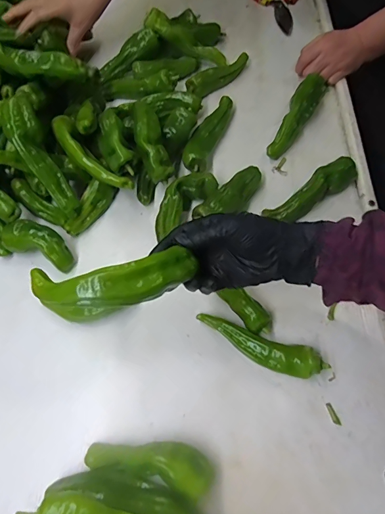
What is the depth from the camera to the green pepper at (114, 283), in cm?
32.8
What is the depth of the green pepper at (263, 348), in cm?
45.9
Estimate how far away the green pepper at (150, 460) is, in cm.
40.5
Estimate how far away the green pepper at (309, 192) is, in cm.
54.1
